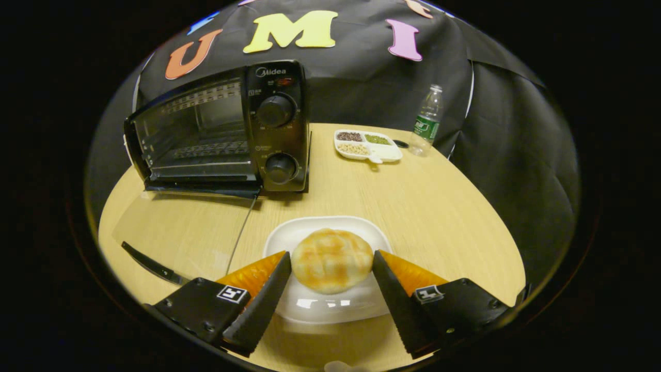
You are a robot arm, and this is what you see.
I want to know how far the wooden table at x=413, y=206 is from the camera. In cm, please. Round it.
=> 27
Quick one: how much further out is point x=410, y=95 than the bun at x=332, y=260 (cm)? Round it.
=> 41
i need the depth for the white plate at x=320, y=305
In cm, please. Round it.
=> 14
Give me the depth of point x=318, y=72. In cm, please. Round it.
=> 45
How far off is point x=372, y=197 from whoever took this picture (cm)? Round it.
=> 29
